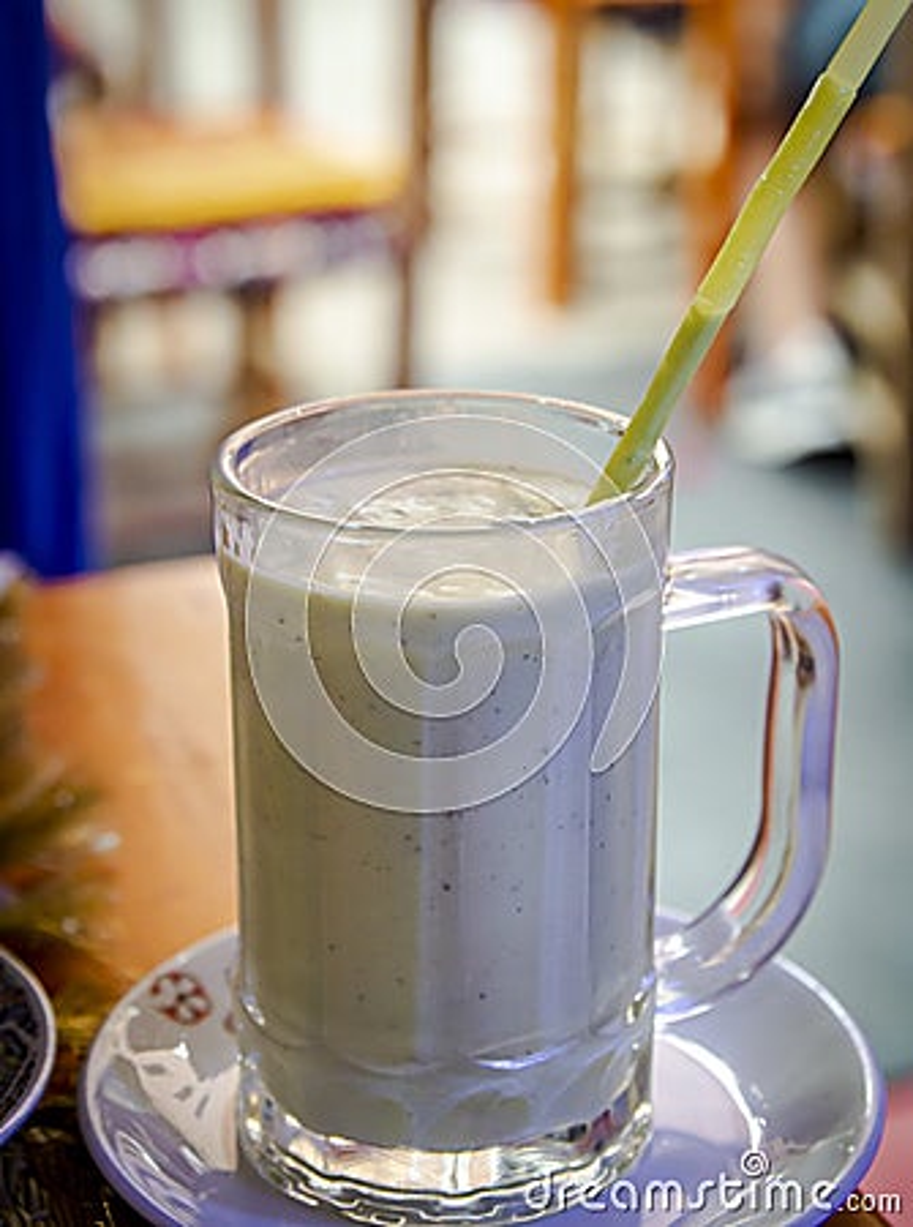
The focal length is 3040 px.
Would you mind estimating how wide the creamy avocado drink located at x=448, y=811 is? about 6.8 centimeters
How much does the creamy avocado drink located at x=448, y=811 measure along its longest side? about 11.3 centimeters
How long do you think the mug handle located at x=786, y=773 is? about 7.5 centimeters
